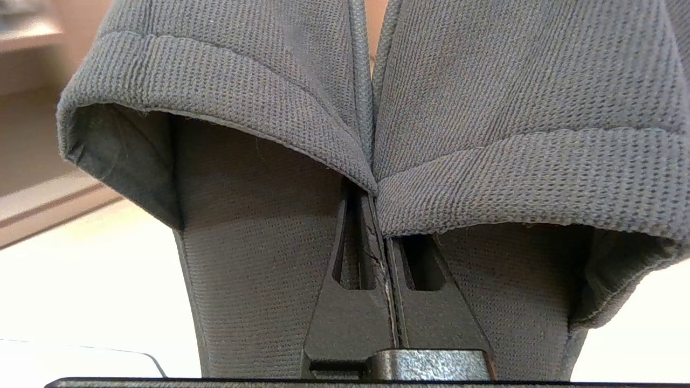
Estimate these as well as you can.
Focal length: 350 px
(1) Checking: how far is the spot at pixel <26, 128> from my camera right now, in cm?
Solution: The camera is 91.6 cm from the spot at pixel <26, 128>.
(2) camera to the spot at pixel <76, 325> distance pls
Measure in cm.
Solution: Maybe 68.5 cm.
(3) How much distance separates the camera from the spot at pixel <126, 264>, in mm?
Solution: Roughly 791 mm.
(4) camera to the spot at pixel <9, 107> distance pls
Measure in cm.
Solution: Roughly 95.8 cm.
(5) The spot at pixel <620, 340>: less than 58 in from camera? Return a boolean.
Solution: True
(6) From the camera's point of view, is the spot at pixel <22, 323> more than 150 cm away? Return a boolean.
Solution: False
